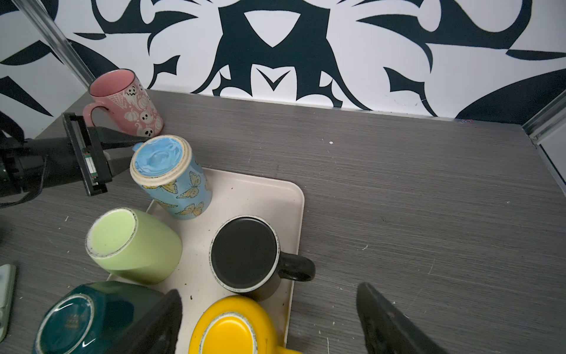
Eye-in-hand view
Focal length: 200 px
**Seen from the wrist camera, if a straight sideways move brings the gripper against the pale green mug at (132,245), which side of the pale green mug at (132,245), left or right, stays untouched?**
left

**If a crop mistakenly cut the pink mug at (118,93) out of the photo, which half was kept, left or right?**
right

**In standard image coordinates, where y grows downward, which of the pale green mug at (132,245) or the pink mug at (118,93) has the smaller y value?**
the pink mug

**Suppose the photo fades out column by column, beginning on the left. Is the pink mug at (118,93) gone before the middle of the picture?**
yes

